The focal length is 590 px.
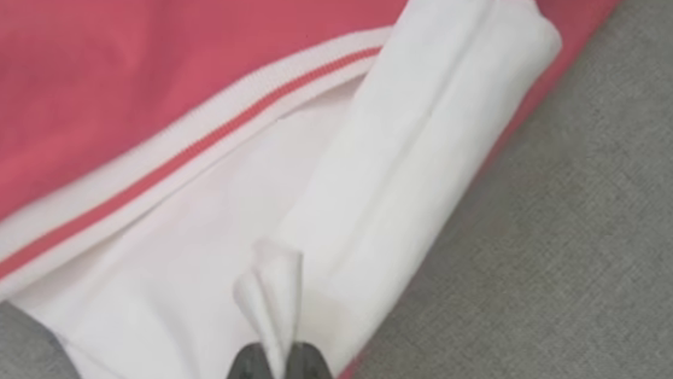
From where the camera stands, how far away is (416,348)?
167 millimetres

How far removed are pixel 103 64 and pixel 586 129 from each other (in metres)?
0.156

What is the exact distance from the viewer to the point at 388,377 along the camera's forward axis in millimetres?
161

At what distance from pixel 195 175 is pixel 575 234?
4.75 inches

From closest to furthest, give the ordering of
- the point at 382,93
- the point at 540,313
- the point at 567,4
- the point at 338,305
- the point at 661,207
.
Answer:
the point at 338,305, the point at 382,93, the point at 540,313, the point at 661,207, the point at 567,4

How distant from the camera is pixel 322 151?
0.163 meters

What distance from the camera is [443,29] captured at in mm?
166

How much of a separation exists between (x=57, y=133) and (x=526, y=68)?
12.4 centimetres

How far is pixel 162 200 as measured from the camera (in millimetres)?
155

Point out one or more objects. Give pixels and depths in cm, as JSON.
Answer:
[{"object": "white panel", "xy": [182, 295], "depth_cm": 14.0}]

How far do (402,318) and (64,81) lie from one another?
114 mm

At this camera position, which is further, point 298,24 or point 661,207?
point 661,207

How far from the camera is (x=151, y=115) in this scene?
0.163 meters

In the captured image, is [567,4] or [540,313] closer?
[540,313]

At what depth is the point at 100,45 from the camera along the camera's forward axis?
16.6 cm

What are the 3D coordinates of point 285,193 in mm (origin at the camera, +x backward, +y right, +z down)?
(-155, -13, 1)

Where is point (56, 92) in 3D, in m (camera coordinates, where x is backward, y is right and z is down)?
(-0.158, -0.075, -0.026)

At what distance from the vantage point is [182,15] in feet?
0.586
